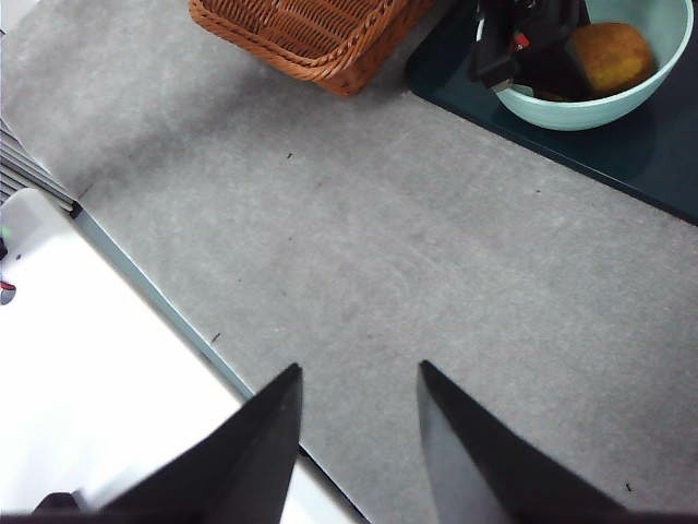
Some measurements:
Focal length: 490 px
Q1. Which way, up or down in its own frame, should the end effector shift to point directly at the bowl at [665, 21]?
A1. up

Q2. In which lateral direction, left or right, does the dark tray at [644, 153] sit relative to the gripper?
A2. right

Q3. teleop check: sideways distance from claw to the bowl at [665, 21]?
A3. 18.2 cm to the right

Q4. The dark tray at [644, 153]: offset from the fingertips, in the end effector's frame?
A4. 17.9 cm to the right; 2.3 cm up; 21.0 cm forward

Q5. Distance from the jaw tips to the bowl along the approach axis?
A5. 21.8 cm

